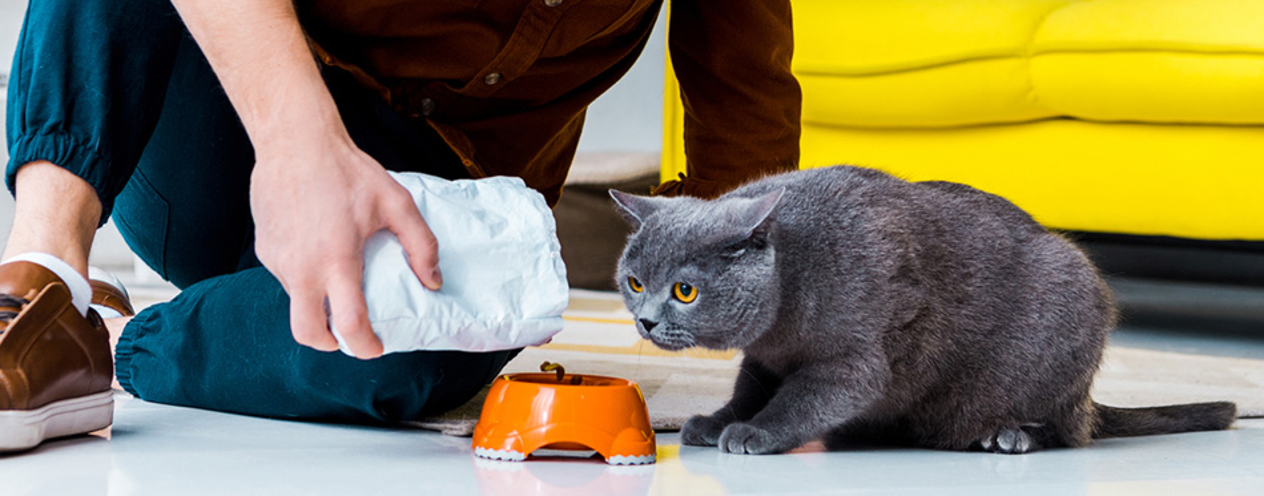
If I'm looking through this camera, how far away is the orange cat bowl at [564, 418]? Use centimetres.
It's about 144.1 centimetres away.
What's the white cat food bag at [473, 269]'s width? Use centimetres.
The white cat food bag at [473, 269]: about 14.9 centimetres.
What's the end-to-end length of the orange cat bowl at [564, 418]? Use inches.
It's about 5.5 inches long.
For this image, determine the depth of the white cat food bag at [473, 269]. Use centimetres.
The white cat food bag at [473, 269] sits about 138.8 centimetres away.
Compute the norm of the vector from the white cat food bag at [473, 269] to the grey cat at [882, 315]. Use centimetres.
The distance is about 37.4 centimetres.
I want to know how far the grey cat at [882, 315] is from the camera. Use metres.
Depth: 1.530 metres.
